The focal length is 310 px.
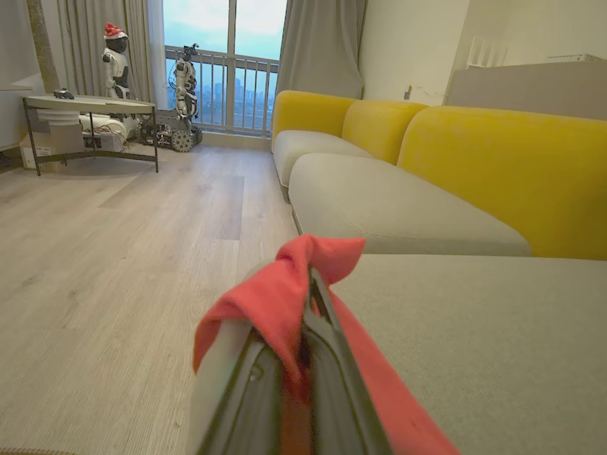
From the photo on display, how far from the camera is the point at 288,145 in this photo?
6.769 feet

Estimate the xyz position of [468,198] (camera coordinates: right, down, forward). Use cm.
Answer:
(61.9, -10.9, 120.5)

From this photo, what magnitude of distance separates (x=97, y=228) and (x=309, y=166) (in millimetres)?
990

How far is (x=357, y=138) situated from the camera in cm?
243.7

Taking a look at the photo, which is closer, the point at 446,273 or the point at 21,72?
the point at 446,273

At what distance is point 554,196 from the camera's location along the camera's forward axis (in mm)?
879

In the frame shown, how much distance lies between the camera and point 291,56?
3382mm

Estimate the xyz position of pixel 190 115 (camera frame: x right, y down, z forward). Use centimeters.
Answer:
(-113.4, -111.3, 313.5)

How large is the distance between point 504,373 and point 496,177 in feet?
2.977

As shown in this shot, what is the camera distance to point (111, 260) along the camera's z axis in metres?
1.151

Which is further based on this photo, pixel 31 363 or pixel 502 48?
pixel 502 48

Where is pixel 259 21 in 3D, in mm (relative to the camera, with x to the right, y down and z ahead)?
(-485, -2271, 3464)

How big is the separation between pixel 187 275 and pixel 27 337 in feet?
1.531

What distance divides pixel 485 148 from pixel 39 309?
1516 millimetres

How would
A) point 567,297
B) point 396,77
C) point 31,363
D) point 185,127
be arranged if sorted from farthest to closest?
point 185,127, point 396,77, point 31,363, point 567,297

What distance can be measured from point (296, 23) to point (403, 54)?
137.0cm

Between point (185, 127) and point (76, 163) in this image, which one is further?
point (185, 127)

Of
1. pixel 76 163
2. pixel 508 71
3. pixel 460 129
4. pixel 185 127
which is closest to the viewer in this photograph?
pixel 460 129

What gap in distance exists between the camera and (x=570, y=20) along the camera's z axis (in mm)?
1463

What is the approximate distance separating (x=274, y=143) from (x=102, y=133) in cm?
143.7

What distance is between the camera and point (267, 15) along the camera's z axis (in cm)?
345.2

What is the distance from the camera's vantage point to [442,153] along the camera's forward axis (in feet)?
4.565

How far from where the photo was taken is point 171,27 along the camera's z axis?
338.6 cm
